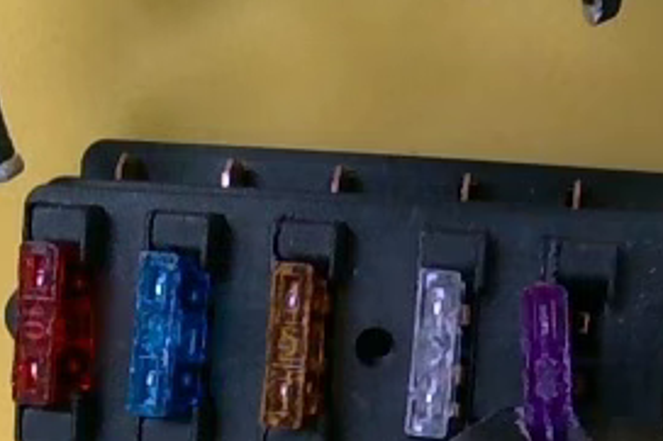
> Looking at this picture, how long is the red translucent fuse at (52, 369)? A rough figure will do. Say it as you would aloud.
Two centimetres
